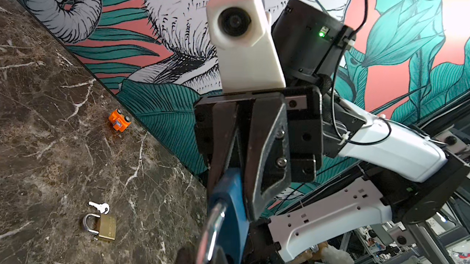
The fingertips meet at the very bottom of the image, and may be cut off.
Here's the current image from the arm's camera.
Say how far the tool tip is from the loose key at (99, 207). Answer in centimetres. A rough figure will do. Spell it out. Thirty-four centimetres
